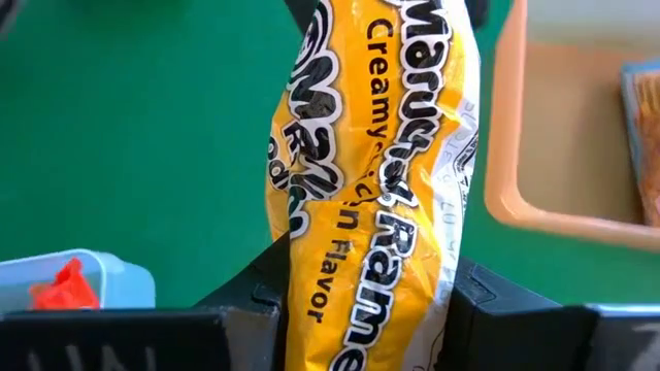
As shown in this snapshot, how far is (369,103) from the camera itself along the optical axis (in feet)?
0.24

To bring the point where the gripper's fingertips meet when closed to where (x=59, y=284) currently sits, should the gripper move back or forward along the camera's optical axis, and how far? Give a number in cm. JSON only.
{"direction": "forward", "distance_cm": 8.1}

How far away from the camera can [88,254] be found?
0.663 feet

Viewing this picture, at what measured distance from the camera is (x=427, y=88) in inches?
2.81

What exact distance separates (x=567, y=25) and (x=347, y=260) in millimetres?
318

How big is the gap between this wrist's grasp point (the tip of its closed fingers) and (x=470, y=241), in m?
0.18

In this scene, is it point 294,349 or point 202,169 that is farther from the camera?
point 202,169

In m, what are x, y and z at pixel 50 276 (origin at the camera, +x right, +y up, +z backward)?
(-0.179, -0.058, -0.213)

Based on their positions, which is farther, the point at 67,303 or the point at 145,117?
the point at 145,117

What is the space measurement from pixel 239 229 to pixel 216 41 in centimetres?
18.7

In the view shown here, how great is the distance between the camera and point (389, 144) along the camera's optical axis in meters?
0.07

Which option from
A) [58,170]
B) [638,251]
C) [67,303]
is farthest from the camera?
[58,170]

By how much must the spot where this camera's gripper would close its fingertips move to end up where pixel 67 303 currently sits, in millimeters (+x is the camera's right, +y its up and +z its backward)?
(-158, -48, -79)

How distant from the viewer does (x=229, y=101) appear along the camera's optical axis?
1.001 feet

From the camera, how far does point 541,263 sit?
9.88 inches

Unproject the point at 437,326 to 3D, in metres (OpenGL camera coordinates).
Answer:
(0.022, -0.028, -0.067)

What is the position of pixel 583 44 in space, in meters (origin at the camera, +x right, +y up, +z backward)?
(0.220, 0.122, -0.286)

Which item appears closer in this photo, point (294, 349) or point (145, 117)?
point (294, 349)

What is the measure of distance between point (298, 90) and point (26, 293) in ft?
0.84

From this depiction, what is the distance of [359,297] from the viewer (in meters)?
0.06

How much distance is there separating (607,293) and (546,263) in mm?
47

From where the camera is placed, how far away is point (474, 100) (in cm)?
7.6

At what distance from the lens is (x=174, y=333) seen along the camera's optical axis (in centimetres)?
3.5

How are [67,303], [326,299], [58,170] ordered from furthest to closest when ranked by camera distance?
[58,170]
[67,303]
[326,299]

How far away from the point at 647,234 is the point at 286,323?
229 millimetres

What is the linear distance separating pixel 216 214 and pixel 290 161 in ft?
0.69

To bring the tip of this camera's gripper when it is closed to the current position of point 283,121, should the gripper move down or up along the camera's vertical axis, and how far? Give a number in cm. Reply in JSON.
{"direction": "up", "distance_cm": 3.5}
